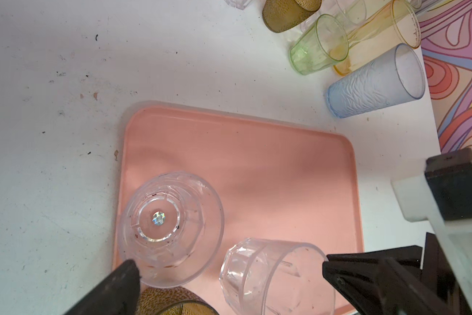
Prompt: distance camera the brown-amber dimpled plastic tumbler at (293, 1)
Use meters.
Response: ~0.352 meters

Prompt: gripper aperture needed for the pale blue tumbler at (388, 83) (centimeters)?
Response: ~7.1 centimeters

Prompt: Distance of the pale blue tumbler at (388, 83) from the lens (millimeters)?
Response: ~358 millimeters

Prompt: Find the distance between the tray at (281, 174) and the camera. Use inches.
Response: ~14.7 inches

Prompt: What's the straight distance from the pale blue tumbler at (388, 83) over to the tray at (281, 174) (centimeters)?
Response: ~20.0 centimeters

